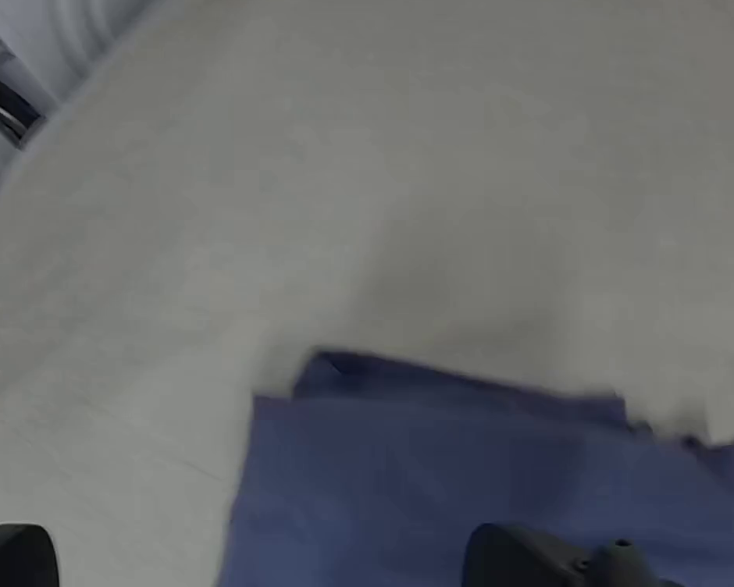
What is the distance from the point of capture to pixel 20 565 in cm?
5.8

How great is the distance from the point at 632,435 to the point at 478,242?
0.430 feet

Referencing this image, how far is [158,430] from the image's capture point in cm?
21.7

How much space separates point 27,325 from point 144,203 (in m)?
0.135

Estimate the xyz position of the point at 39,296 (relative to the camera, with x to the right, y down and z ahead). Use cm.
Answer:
(-25.3, -0.1, 27.9)

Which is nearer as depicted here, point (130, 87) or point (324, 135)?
point (324, 135)

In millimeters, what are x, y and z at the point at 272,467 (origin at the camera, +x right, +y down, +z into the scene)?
(-38, 74, 176)

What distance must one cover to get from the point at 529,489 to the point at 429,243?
142mm

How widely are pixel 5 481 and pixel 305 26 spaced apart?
0.482 metres

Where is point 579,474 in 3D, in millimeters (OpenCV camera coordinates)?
(95, 73, 169)

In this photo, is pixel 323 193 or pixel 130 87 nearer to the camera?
pixel 323 193

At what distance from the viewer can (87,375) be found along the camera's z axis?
0.787 feet

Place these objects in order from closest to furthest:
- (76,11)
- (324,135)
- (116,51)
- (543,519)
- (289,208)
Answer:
(543,519)
(289,208)
(324,135)
(116,51)
(76,11)

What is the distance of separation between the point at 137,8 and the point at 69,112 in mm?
434

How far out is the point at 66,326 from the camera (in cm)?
26.1

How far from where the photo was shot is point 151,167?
32.6 centimetres

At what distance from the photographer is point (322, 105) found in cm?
32.8

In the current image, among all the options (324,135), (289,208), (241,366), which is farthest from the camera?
(324,135)

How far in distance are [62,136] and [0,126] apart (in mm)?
220

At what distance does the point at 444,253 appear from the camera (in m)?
0.249

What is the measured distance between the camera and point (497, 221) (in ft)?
0.836

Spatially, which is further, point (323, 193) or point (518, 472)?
point (323, 193)

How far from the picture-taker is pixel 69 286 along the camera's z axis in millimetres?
278
